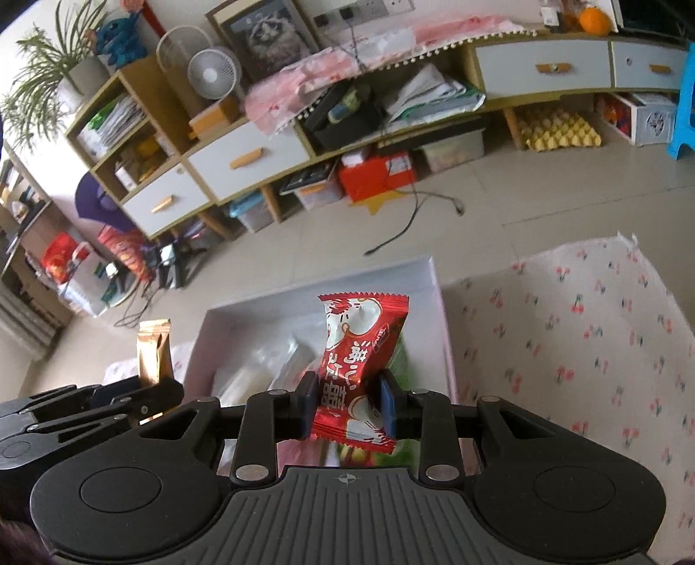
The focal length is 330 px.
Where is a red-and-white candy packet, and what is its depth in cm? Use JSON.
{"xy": [361, 348], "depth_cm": 13.6}
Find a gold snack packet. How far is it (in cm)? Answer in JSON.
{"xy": [152, 352], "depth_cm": 18.6}
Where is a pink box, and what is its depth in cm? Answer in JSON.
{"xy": [439, 295], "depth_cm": 24.3}
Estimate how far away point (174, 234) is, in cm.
116.3
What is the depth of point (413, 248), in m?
0.805
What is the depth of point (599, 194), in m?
0.656
